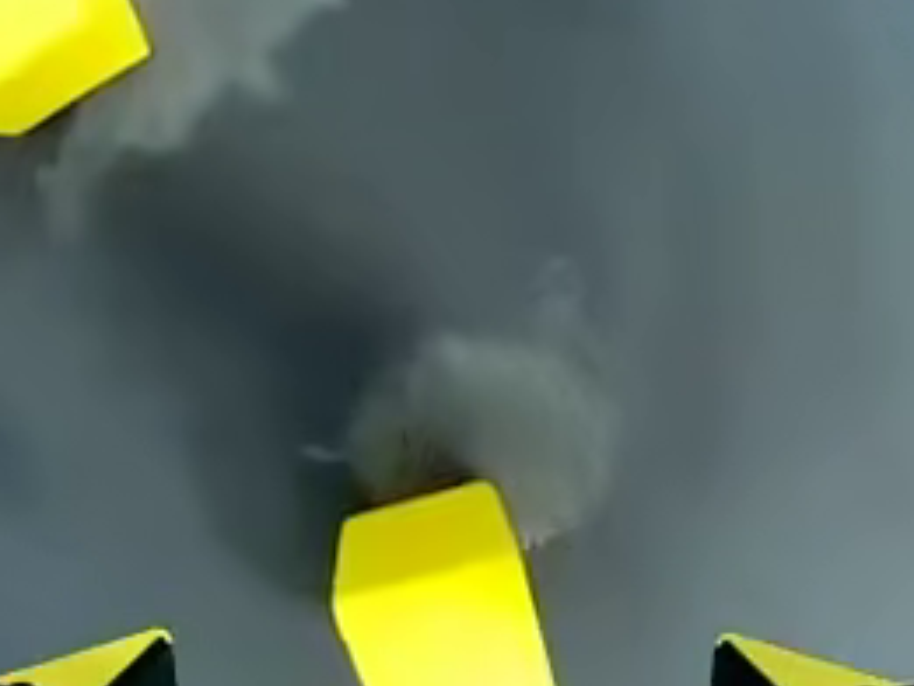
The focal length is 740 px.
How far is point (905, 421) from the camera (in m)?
0.14
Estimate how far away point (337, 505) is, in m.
0.14
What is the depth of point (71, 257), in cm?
12.1
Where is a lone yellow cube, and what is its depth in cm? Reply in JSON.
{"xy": [442, 610], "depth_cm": 10.7}
